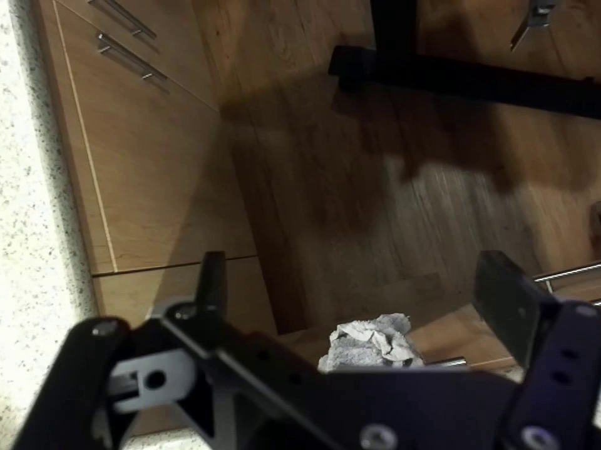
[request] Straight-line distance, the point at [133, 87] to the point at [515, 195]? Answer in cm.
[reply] About 93.8 cm, straight-line.
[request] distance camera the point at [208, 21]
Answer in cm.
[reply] Approximately 137.8 cm.
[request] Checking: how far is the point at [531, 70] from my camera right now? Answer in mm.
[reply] Around 1192 mm.
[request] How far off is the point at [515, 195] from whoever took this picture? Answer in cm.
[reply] Its depth is about 119.1 cm.
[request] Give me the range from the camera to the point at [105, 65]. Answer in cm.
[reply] Depth: 71.7 cm.
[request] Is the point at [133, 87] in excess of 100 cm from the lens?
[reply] No
